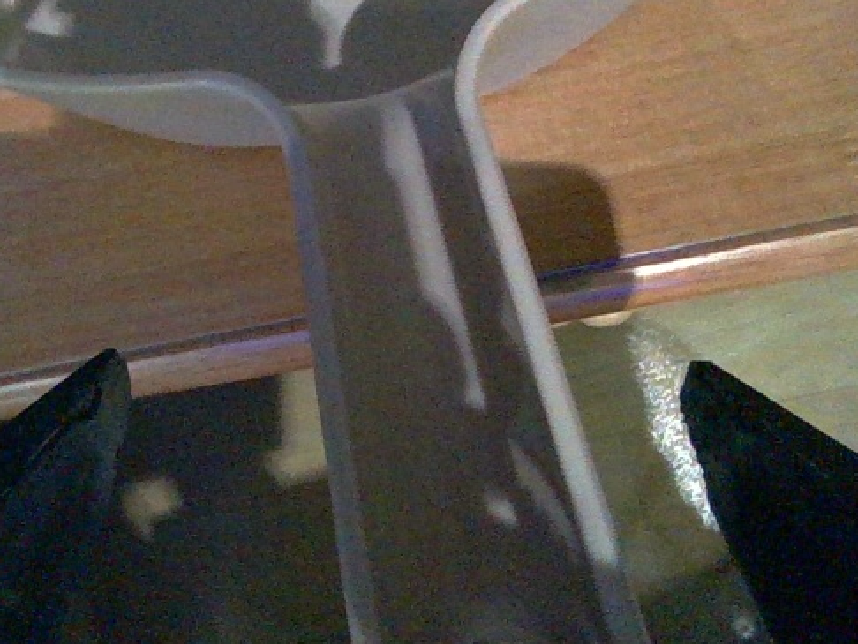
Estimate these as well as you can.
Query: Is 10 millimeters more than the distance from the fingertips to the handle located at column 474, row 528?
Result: no
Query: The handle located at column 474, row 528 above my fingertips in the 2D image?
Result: no
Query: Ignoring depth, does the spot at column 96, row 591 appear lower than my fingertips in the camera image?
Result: yes
